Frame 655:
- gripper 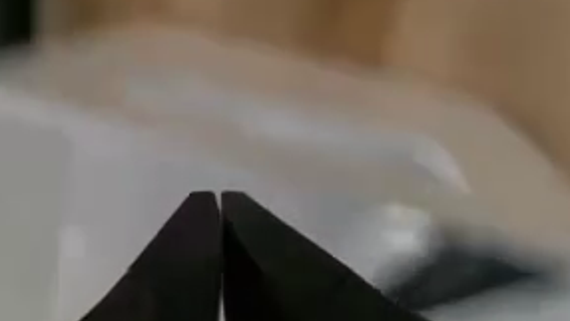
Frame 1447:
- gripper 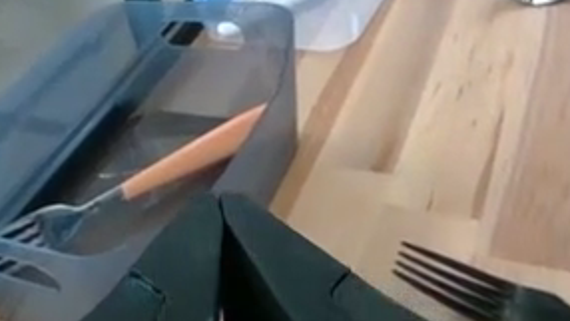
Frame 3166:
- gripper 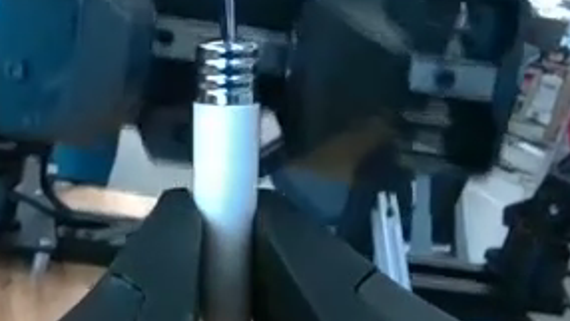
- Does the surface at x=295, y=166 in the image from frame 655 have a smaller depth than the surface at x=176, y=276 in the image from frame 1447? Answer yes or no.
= no
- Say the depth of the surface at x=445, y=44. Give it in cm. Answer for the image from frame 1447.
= 45.4
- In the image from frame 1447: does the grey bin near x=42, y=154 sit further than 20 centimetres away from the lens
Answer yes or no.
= yes
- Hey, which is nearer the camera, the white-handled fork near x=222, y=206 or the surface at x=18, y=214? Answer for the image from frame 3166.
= white-handled fork near x=222, y=206
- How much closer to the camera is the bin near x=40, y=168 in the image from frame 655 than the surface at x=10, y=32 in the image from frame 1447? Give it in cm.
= 238.9
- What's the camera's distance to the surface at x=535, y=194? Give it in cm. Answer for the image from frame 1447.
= 34.3
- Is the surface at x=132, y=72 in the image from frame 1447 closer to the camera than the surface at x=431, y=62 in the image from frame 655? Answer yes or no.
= no
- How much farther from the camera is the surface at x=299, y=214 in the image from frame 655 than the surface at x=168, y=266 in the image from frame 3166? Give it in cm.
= 10.1
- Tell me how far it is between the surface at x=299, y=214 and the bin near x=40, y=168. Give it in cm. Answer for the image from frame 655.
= 7.7
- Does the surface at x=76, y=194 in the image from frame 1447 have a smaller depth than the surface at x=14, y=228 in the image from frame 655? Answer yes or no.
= no
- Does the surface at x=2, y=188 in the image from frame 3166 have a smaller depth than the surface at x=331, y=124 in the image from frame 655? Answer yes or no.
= no
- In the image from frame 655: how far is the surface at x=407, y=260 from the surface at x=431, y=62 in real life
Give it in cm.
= 5.2
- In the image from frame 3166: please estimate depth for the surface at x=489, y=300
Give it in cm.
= 75.7
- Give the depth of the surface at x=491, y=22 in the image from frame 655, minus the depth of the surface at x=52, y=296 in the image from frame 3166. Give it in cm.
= -35.2
